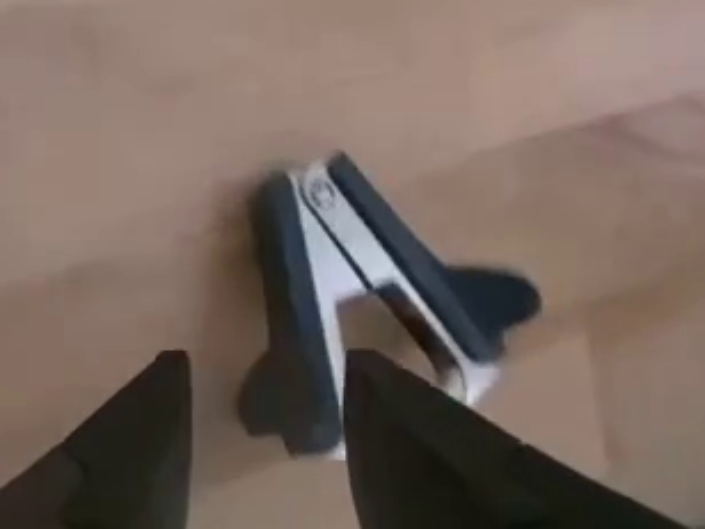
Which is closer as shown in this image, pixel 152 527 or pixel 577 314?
pixel 152 527

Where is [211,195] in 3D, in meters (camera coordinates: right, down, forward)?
(-0.028, -0.014, 0.146)

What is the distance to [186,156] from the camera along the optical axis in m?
0.14

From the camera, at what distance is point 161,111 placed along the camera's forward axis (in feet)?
0.46

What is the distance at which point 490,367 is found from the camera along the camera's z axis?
157 millimetres

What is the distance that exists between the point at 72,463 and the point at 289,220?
8.1 centimetres

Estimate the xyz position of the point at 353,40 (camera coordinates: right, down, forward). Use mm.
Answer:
(0, -50, 167)

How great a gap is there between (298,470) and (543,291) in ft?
0.27

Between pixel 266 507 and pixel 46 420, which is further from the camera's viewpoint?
pixel 266 507

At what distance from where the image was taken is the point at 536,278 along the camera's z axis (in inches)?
7.96

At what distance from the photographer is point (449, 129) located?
184mm

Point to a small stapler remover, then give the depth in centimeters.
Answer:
(360, 285), 14.7 centimeters

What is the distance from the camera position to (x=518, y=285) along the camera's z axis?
0.17 metres

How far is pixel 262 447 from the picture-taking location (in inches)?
6.13

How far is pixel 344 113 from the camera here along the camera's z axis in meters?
0.17

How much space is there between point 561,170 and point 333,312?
9.2cm

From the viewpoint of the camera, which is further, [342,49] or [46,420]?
[342,49]

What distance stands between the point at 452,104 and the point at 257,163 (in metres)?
0.06
